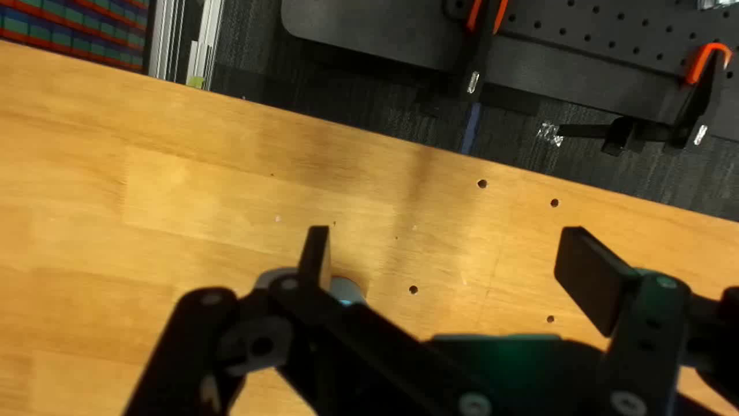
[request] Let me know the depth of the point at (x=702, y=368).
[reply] 0.116 metres
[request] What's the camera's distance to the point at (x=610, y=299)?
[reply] 0.129 metres
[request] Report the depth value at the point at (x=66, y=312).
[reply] 0.445 metres
